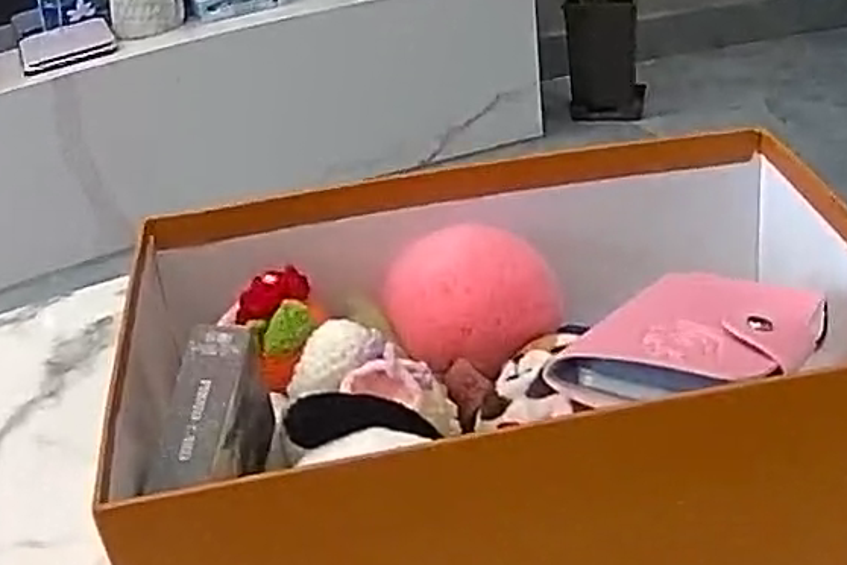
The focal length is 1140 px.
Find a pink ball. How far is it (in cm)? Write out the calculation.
Pixel: (474, 286)
Endpoints: (421, 235), (513, 355)
Span in pixels = sqrt((513 - 421)^2 + (355 - 235)^2) = 151 px
True span ≈ 6.8 cm
Distance from the camera = focal length * true span / span in pixels = 1140 * 6.8 / 151 = 51.3 cm
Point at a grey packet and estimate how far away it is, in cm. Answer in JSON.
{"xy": [207, 406], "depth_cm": 39.1}
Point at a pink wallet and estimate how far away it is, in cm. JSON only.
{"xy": [700, 336], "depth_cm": 40.8}
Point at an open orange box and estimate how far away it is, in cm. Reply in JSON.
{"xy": [565, 550], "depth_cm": 35.7}
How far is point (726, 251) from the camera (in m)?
0.56
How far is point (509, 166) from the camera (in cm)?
50.8
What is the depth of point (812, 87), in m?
2.11
